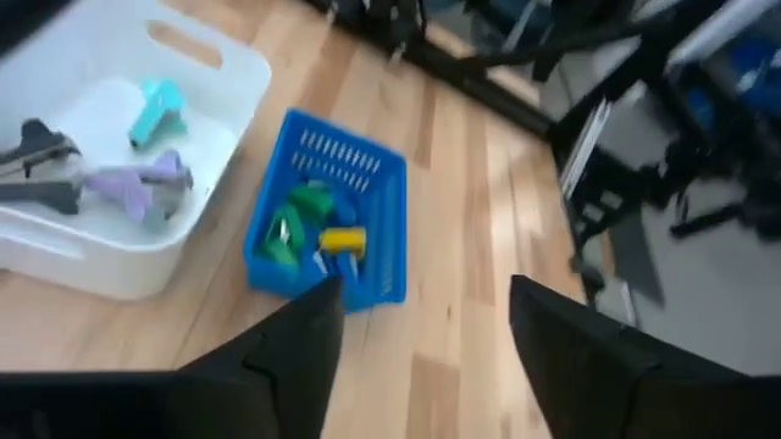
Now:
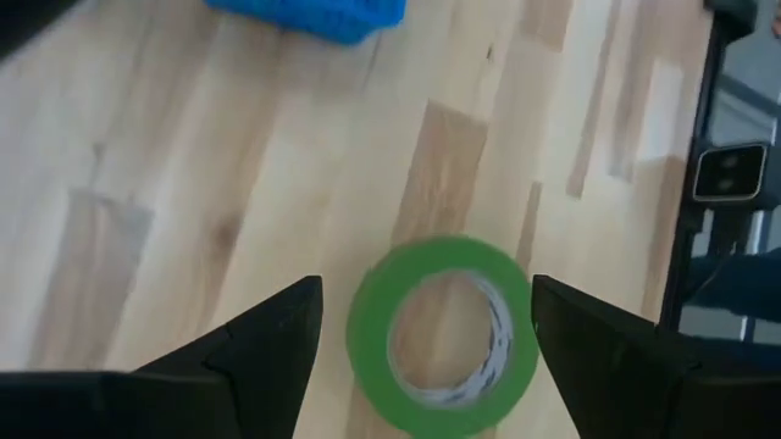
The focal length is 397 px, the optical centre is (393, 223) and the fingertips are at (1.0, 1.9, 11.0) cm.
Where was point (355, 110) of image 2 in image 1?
[359, 366]
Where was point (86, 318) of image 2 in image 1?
out of view
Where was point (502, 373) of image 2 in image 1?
out of view
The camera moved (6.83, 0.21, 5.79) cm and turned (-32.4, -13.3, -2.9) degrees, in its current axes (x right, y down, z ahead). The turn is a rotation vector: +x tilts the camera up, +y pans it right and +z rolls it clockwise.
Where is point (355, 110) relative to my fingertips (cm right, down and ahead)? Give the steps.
Match in image 1: (359, 366)
Lens distortion: small
Without the rotation = (359, 366) rotated by (32.4, 13.3, 2.9) degrees = (452, 134)
Shift in x = 452 - 355 = 97 px
Pixels from centre = 452 - 393 = 59 px
Depth = (focal length × move right - pixels from centre × move ahead) / shift = (397 × 6.83 - 59 × 5.79) / 97 = (2711.51 - 341.61) / 97 = 2369.9 / 97 = 24.4 cm
Right of the camera = (x - centre x) × depth / focal length = (355 - 393) × 24.4 / 397 = -2.3 cm
Down from the camera = (y - centre y) × depth / focal length = (110 - 223) × 24.4 / 397 = -6.9 cm
From the fingertips = (right, down, depth) - fingertips = (-2.3, -6.9, 24.4) - (1.0, 1.9, 11.0) = (-3.3, -8.8, 13.4) cm
Between the fingers? no
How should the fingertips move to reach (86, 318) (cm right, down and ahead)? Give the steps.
Match in image 1: out of view, so can't triangulate
Estimated depth ≈ 19.9 cm
Right of the camera ≈ -15.6 cm
Down from the camera ≈ 4.9 cm
From the fingertips = (right, down, depth) - fingertips = (-15.6, 4.9, 19.9) - (1.0, 1.9, 11.0) = (-16.6, 3.0, 8.9) cm
Between the fingers? no
